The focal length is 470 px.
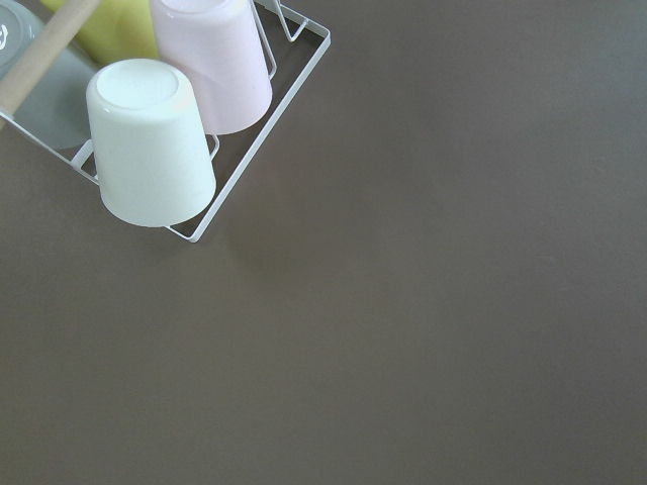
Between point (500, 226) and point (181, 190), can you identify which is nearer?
point (181, 190)

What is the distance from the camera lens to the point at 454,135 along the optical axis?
0.414 metres

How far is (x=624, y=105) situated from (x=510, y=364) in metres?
0.250

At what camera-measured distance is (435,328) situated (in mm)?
382

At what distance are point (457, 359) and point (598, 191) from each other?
0.188 m

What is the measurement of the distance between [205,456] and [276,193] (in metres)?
0.221

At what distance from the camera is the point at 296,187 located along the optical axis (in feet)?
1.346

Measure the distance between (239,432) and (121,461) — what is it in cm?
9.6

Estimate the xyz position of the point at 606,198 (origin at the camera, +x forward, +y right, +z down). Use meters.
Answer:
(0.397, 0.239, -0.040)

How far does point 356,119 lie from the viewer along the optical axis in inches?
16.54

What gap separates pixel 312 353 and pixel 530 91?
29.9 cm

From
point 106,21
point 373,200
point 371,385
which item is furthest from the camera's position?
point 373,200

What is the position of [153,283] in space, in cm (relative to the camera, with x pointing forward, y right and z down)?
(39.9, -14.5, 3.2)

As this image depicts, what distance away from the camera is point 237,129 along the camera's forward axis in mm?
323

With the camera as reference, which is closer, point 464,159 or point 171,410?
point 171,410

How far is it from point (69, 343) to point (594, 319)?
432 millimetres

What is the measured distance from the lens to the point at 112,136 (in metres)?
0.262

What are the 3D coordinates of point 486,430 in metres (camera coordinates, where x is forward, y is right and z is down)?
(0.365, 0.127, 0.145)

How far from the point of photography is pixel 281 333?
38.6 cm

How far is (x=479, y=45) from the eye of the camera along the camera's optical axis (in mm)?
429

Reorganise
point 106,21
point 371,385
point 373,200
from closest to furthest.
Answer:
point 106,21 < point 371,385 < point 373,200

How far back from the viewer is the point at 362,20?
43.9 cm
